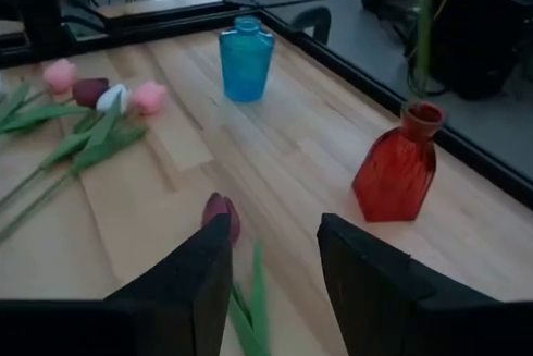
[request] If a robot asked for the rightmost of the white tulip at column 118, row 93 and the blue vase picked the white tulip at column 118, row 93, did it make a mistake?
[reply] Yes
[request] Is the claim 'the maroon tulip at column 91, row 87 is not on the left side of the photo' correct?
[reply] No
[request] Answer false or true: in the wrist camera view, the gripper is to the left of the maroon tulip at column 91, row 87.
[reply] False
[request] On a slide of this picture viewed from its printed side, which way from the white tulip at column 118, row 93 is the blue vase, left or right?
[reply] Right
